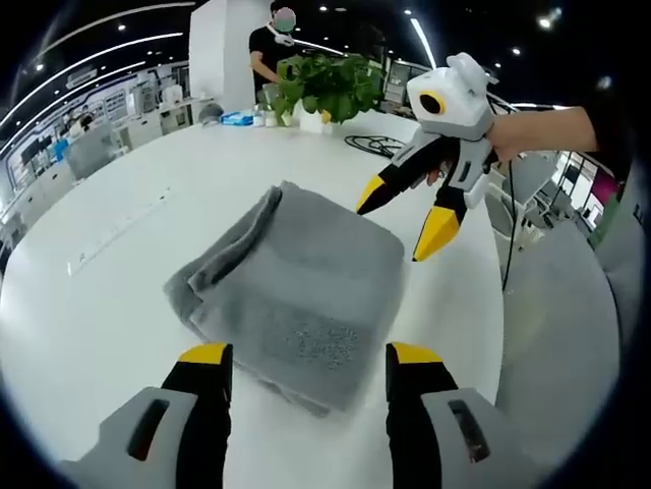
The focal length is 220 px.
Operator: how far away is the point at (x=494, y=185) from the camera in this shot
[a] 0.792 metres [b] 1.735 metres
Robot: [a] 0.792 metres
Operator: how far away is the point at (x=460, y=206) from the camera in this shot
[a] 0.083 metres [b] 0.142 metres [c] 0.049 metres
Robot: [b] 0.142 metres
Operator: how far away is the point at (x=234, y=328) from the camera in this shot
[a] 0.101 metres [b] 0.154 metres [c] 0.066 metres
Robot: [b] 0.154 metres
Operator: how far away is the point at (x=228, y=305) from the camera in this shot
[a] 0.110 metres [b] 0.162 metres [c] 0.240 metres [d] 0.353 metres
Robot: [b] 0.162 metres
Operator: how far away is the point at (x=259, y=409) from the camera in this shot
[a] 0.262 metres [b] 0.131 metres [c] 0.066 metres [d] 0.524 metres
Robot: [b] 0.131 metres
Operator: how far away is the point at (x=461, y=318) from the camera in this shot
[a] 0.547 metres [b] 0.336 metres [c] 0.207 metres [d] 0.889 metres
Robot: [c] 0.207 metres
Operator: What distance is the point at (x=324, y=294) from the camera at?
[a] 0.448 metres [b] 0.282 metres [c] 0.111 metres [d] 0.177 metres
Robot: [d] 0.177 metres
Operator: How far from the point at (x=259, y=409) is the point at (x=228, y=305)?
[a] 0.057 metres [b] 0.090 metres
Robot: [b] 0.090 metres
